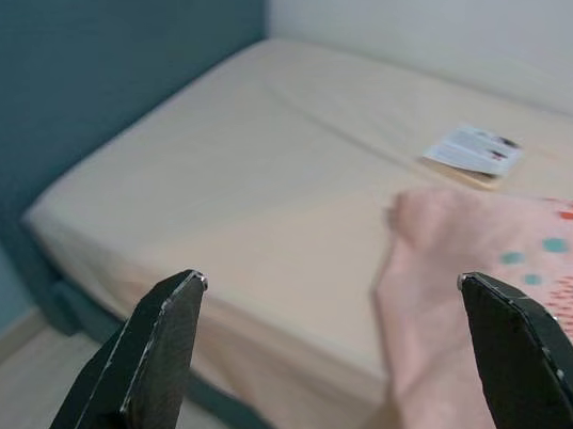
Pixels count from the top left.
> Judge whether the surface at (255, 335) lies more than 29cm away from the camera.
Yes.
> What is the depth value of the surface at (363, 422) in centimeters?
52.6
> How far is the surface at (367, 124) from where the picture was taken in centimeters?
91.5
> depth from camera for the surface at (328, 161)
[centimeters]
82.3
> Check whether the surface at (547, 241) lies at a greater depth than the surface at (463, 129).
No.
> the depth at the surface at (381, 347) in centimeters?
52.4
